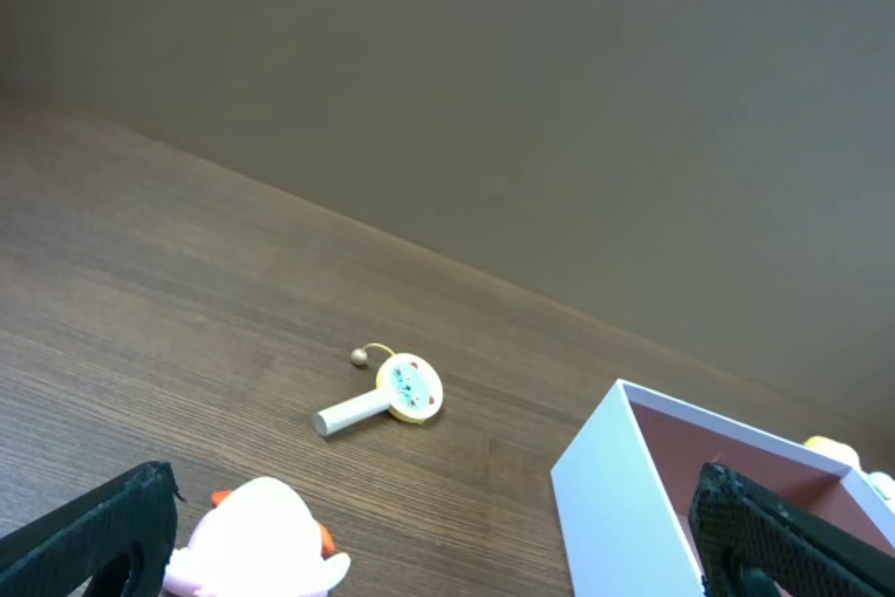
Tapping the pink toy at (249, 556) on its left edge sends it which way, toward the centre or away from the centre of the image? -> toward the centre
Which direction, left or right, must x grow across the image so that the yellow disc rattle at (408, 395) gets a larger x than the pink toy at (249, 556)? -> right
If this photo were converted to a disparity image with closer points shown lighter, which would be lighter, the yellow disc rattle at (408, 395) or the pink toy at (249, 556)? -> the pink toy
With depth measured from the camera, does `depth(the yellow disc rattle at (408, 395)) > depth(the pink toy at (249, 556))` hold? -> yes
